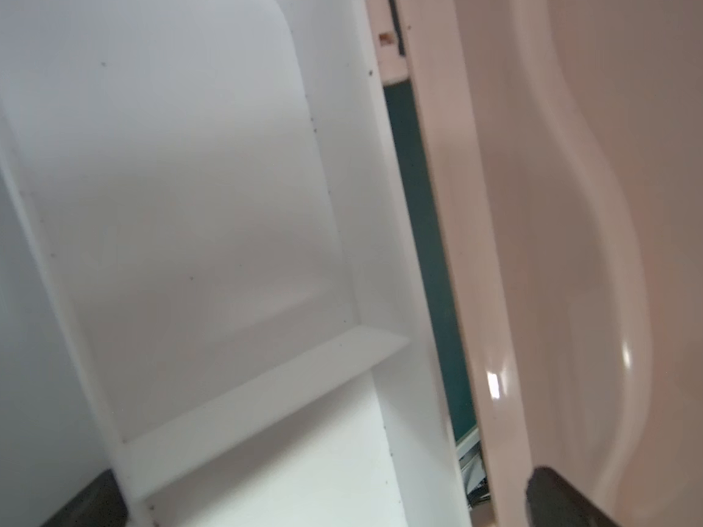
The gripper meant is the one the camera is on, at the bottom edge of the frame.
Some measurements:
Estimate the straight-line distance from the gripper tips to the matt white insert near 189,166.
around 81 millimetres
